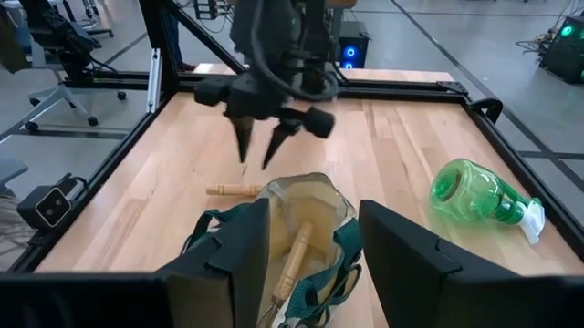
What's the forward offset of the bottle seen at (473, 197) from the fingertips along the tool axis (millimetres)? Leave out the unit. 266
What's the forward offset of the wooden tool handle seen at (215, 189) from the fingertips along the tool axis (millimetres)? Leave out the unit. 320
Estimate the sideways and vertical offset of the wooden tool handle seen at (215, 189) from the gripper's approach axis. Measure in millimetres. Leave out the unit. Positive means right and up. (-129, -143)
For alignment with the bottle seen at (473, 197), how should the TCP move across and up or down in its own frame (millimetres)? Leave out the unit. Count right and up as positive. (237, -128)
